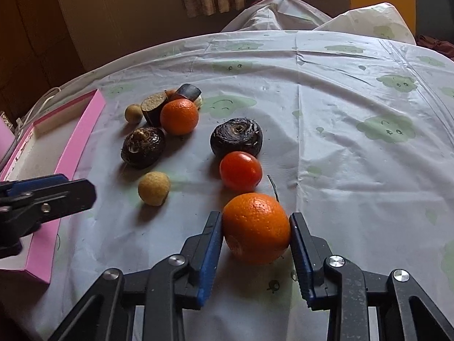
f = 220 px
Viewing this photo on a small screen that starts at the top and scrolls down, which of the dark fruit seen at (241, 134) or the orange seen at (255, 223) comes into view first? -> The dark fruit
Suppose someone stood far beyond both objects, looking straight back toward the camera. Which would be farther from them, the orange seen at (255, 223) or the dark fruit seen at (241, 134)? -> The orange
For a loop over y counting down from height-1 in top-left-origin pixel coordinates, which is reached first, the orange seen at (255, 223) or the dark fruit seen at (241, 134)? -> The orange
